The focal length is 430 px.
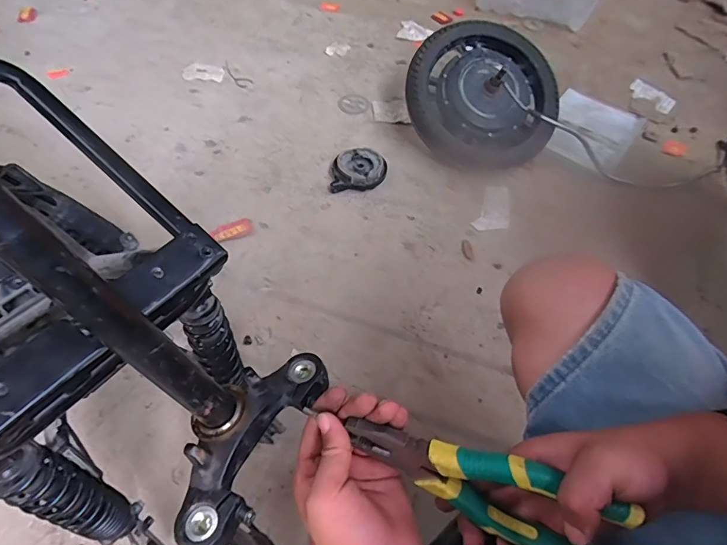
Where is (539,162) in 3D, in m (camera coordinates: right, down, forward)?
(0.478, -0.300, 1.162)

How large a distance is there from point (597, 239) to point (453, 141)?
45.6cm

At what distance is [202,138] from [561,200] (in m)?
0.976

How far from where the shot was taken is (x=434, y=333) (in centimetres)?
84.0

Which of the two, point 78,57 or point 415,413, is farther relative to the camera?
point 78,57

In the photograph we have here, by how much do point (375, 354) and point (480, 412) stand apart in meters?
0.211

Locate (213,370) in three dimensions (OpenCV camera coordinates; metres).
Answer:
(-0.182, 0.120, 0.525)

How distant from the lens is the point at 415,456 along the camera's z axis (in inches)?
12.20

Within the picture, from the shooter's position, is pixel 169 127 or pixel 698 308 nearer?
pixel 698 308

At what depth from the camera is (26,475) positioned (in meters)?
0.346

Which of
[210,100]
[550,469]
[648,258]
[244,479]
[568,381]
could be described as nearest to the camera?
[550,469]

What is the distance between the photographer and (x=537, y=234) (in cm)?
107.0

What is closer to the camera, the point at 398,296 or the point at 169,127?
the point at 398,296

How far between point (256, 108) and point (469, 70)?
61.4 centimetres

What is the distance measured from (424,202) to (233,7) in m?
1.179

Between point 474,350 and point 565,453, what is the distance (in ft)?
1.763

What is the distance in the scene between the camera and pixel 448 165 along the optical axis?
3.708 ft

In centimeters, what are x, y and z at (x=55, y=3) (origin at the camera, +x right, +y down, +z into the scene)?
(-115.7, -101.3, 161.5)

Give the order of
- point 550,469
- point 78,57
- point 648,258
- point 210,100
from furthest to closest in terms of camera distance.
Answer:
point 78,57 → point 210,100 → point 648,258 → point 550,469

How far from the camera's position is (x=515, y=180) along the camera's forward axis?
44.73 inches

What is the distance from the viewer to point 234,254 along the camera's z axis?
0.941 m

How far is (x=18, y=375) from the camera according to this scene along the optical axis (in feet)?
0.836

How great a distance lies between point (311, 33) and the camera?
5.086 feet
